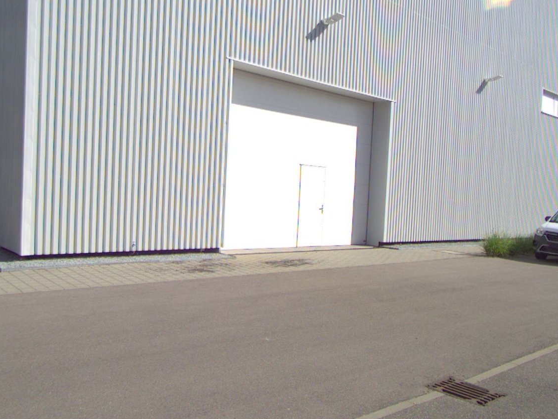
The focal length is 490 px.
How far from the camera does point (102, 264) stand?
848 centimetres

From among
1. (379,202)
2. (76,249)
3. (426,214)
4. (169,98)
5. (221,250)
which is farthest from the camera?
(426,214)

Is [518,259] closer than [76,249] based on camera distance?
No

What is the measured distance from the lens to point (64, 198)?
28.7 ft

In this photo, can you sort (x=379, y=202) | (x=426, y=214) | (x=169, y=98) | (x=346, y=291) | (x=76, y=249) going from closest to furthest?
(x=346, y=291) → (x=76, y=249) → (x=169, y=98) → (x=379, y=202) → (x=426, y=214)

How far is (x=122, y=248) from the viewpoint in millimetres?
9858

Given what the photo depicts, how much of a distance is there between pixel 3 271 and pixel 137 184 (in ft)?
10.6

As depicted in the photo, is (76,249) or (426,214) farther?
(426,214)

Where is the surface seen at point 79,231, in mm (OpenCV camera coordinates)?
(-3833, 407, 9002)

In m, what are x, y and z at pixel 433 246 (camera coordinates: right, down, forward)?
(4.76, 1.11, 16.26)

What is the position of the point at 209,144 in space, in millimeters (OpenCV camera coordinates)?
(-1590, -1414, 11054)

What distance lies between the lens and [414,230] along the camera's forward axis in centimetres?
1738

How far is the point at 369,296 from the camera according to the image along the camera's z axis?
26.4 ft

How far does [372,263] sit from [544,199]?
1709 centimetres

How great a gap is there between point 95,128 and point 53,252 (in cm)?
242

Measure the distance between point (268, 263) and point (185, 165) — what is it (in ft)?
9.00

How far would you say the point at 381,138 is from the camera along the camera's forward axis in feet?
52.4

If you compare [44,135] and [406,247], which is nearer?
[44,135]

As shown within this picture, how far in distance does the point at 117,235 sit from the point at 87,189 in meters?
1.10

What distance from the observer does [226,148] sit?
40.2ft

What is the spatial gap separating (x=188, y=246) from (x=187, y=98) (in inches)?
126

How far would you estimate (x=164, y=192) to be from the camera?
33.7 feet

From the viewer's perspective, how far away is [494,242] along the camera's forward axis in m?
15.7
